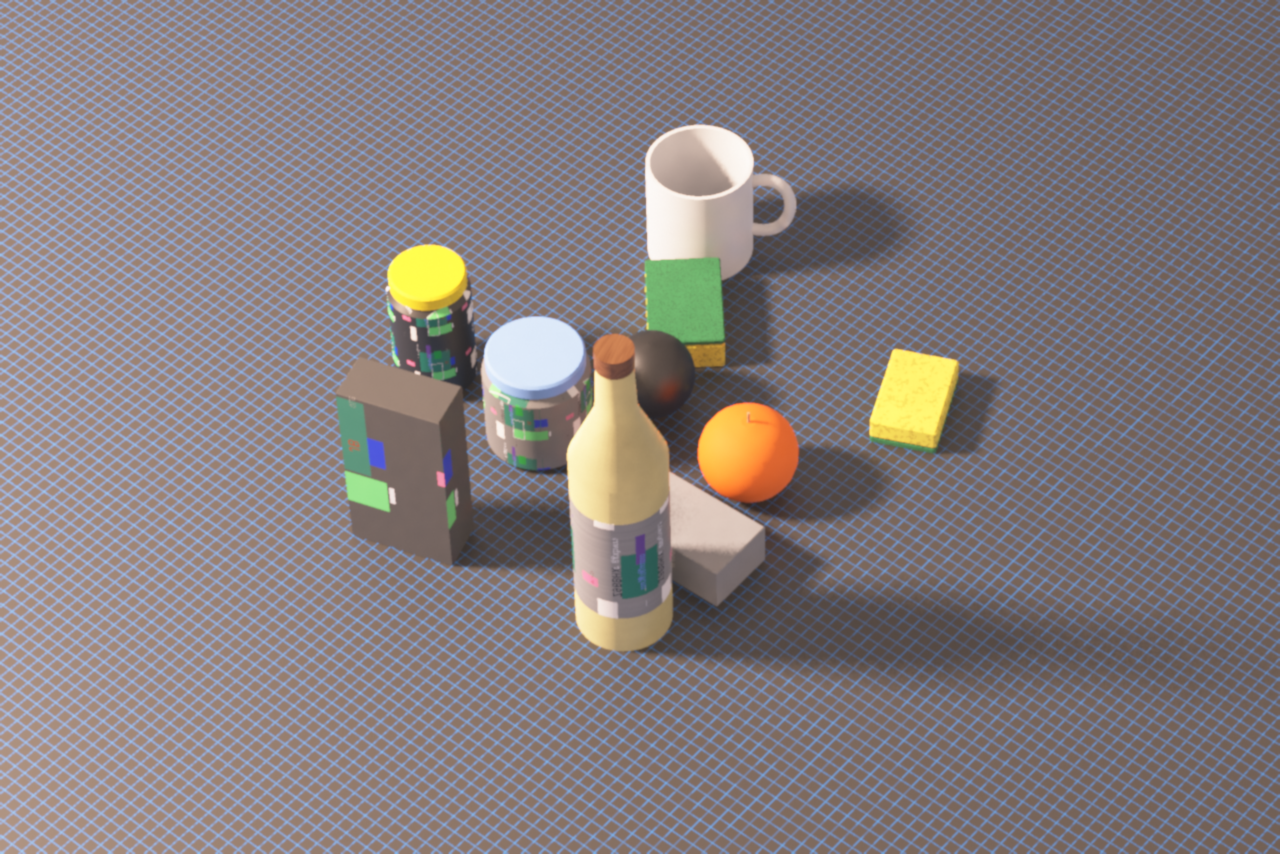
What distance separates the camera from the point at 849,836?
8.925 feet

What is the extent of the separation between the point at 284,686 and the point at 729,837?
0.37 m

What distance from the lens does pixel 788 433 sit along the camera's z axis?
9.559ft

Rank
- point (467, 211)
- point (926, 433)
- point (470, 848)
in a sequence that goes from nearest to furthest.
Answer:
point (470, 848), point (926, 433), point (467, 211)

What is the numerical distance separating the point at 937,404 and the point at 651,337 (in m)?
0.24

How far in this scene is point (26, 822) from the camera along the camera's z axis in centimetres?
274.6

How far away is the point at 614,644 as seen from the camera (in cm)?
284.0

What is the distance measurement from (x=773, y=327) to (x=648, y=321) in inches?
4.42

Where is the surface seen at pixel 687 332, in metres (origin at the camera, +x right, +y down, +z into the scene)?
(0.039, -0.078, 3.030)

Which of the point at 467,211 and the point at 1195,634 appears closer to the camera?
the point at 1195,634

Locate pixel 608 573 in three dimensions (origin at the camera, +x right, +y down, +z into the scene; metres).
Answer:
(-0.024, 0.111, 2.778)

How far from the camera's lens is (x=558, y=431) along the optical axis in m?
2.94

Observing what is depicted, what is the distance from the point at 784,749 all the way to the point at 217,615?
18.29 inches

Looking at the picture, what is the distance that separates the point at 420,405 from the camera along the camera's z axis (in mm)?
2797

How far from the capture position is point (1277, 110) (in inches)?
127.77

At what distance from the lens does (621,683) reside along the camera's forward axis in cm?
282.3

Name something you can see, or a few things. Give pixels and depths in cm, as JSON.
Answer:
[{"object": "jar", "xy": [432, 315], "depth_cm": 295.2}, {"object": "sponge", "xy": [688, 305], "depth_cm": 305.1}]

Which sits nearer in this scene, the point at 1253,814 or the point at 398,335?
the point at 1253,814
